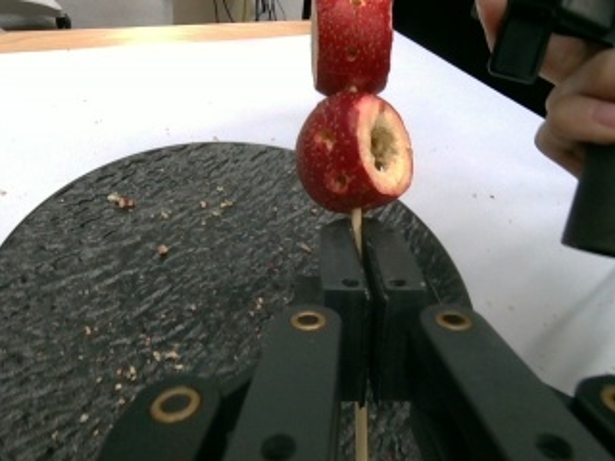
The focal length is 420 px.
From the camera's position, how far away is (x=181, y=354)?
16.8 cm

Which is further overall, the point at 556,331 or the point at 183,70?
the point at 183,70

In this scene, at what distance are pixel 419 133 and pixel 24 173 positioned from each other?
0.293 meters

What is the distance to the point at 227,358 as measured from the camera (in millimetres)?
172

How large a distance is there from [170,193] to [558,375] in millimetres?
222

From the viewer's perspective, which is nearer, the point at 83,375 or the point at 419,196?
the point at 83,375

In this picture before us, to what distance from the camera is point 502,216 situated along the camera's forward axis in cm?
29.8

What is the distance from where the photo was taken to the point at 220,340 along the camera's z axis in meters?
0.177

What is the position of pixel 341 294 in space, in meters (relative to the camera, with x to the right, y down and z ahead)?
(0.006, 0.012, 0.078)

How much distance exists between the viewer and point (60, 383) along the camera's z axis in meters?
0.145

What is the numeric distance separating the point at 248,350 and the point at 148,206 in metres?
0.095

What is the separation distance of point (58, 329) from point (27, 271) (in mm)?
30

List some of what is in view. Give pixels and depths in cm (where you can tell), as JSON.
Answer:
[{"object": "thin skewer", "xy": [354, 225]}, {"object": "red fruit", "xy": [352, 150], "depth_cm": 7.8}]

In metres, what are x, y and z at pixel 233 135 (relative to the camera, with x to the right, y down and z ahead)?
(-0.054, -0.070, 0.306)

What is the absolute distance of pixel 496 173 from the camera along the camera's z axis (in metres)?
0.339

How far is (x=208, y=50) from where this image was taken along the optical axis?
1.322 ft

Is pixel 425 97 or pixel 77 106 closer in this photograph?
pixel 77 106

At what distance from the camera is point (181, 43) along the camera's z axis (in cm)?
41.0
